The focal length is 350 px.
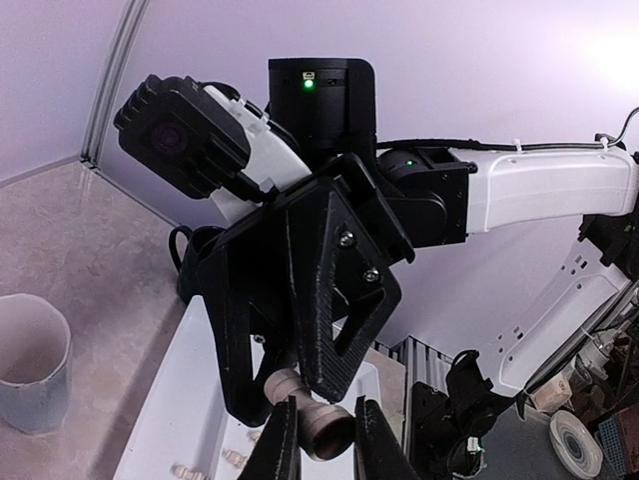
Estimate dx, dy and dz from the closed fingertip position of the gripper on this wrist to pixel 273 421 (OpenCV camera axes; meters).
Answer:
(-0.013, -0.006, -0.014)

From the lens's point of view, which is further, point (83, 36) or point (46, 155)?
point (46, 155)

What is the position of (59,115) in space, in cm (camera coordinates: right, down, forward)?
(-46.6, -22.3, 48.2)

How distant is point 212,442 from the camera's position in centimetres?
30.1

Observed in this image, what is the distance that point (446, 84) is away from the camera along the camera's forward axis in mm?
466

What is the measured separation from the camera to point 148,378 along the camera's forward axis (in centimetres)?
32.5

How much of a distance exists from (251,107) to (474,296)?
1.843ft

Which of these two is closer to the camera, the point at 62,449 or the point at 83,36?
the point at 62,449

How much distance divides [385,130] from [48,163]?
24.00 inches

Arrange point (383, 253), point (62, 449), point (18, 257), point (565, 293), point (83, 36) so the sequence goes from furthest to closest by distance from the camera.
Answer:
point (83, 36) > point (18, 257) > point (565, 293) > point (62, 449) > point (383, 253)

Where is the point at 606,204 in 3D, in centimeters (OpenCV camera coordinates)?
(22.7, -2.9, 21.5)

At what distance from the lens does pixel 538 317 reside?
0.320m

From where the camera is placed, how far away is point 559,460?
50.1 cm

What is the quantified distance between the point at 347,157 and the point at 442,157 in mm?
104

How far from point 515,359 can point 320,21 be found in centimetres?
52.3

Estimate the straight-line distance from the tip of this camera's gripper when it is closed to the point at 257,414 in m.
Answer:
0.031

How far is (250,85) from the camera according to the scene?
1.715ft

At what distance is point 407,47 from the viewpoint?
455mm

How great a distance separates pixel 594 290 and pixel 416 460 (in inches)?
11.93

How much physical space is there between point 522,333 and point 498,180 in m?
0.206

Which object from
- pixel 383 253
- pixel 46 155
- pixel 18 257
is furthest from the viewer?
pixel 46 155

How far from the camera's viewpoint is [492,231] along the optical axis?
538 millimetres

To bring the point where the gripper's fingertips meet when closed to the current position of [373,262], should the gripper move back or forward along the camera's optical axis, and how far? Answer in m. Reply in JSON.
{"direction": "forward", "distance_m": 0.053}

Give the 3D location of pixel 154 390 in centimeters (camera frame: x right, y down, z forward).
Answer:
(-16.8, 15.1, 30.8)

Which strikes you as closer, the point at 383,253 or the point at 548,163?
the point at 383,253

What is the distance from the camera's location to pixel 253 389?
0.115 metres

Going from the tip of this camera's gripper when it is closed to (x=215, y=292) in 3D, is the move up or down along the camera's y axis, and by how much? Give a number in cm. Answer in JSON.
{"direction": "up", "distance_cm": 3.0}
